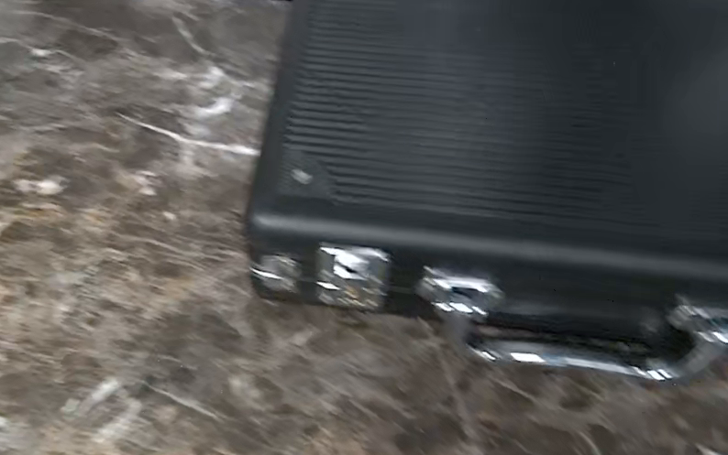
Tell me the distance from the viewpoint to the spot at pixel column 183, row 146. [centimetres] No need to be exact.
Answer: ~36 cm
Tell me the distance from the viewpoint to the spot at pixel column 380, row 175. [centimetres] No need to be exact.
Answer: ~27 cm
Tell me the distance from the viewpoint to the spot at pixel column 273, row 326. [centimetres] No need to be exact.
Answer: ~30 cm
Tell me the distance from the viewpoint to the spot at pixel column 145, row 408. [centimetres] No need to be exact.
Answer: ~27 cm
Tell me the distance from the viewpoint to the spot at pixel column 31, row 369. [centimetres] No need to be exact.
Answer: ~27 cm
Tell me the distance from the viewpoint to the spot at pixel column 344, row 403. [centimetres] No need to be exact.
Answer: ~28 cm
